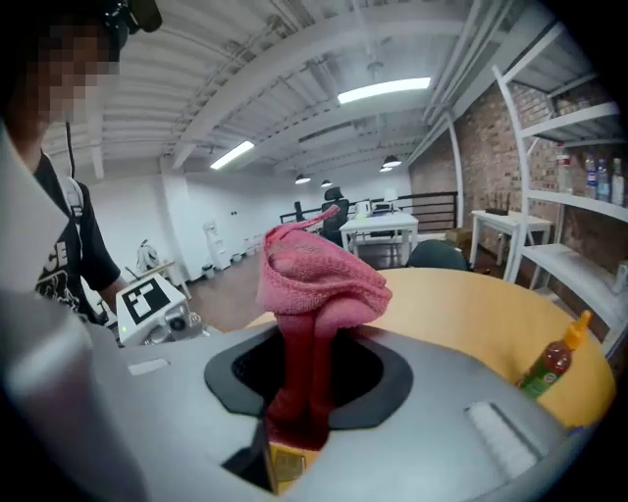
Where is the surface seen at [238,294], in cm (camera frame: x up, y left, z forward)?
(-76.6, 121.9, 223.6)

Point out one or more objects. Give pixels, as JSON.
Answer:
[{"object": "pink cloth", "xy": [316, 270]}]

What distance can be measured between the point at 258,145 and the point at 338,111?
213.9 centimetres

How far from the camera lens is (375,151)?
4.443 metres

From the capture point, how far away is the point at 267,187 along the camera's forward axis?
5.184m

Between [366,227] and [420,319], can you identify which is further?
[366,227]

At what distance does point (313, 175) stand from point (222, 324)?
5.556 meters

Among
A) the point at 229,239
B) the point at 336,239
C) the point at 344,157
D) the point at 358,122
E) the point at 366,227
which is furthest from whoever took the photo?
the point at 344,157

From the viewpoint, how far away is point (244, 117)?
6.756 feet

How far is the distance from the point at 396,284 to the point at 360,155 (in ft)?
18.328

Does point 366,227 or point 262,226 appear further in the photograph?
point 262,226

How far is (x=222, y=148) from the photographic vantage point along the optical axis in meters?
2.868

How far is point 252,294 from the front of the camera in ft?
7.213

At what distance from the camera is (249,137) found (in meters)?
2.861

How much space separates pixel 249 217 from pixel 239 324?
12.300ft

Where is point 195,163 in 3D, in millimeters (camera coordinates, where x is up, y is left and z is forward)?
(2166, 2976, 2868)

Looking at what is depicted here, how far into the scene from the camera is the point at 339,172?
5.157 meters

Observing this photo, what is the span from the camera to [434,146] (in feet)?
9.323
